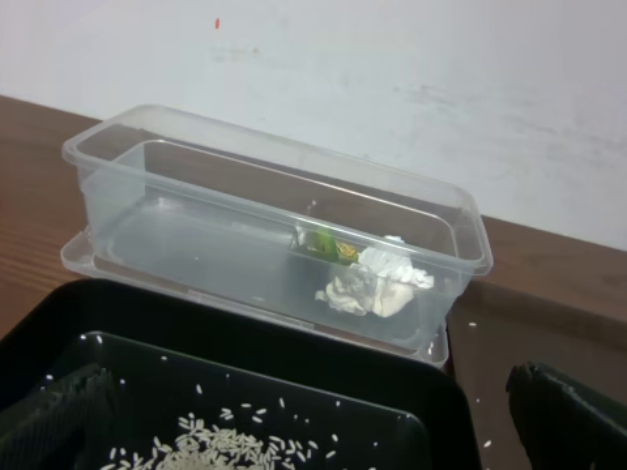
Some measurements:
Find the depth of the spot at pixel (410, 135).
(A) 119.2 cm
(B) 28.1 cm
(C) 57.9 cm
(C)
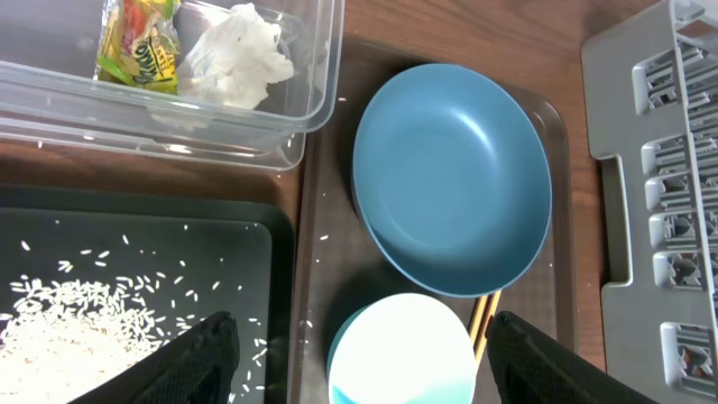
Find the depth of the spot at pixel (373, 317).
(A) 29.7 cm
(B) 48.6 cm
(A)
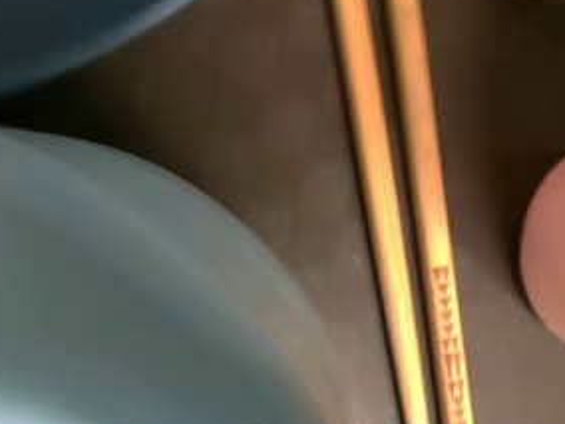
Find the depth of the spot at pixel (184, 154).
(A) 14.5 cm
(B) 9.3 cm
(A)
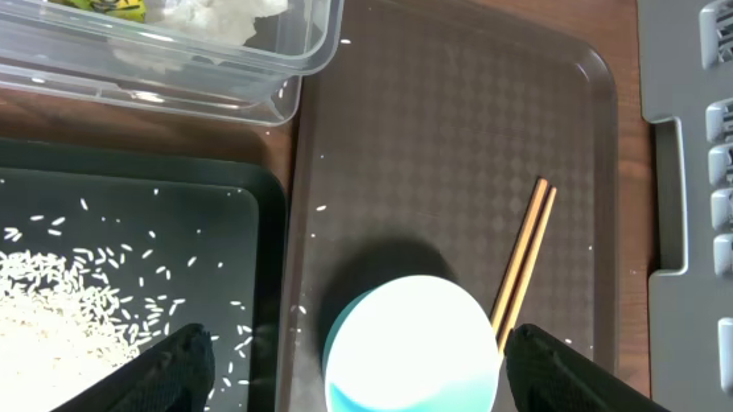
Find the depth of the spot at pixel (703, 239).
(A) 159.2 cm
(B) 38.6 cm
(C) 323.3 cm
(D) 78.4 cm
(B)
